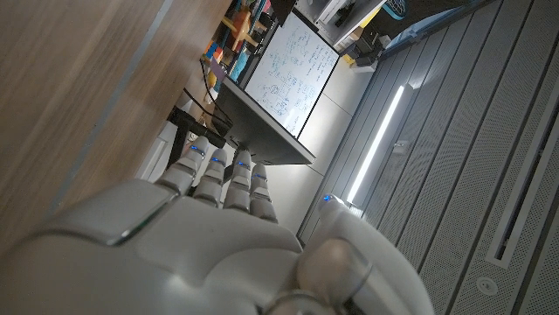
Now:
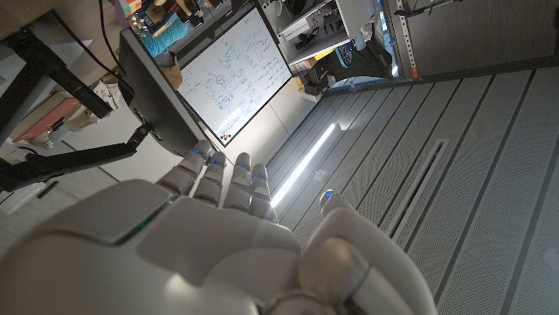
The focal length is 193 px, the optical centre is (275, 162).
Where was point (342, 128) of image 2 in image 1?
[414, 86]
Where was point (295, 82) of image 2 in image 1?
[344, 61]
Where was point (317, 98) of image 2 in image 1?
[373, 66]
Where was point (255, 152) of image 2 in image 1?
[321, 144]
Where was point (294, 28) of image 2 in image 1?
[330, 8]
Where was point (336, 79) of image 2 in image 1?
[391, 36]
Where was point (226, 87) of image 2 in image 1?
[280, 93]
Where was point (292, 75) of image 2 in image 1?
[339, 55]
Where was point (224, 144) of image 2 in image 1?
hidden
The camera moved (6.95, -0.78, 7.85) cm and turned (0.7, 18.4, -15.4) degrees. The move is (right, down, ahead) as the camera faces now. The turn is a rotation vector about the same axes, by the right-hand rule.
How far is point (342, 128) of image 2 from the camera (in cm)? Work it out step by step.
Same point in image 1: (414, 86)
Lens distortion: small, but non-square pixels can throw off triangulation
Depth: about 214.7 cm
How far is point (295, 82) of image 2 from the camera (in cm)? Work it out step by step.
Same point in image 1: (344, 61)
Lens distortion: small, but non-square pixels can throw off triangulation
Depth: about 256.3 cm
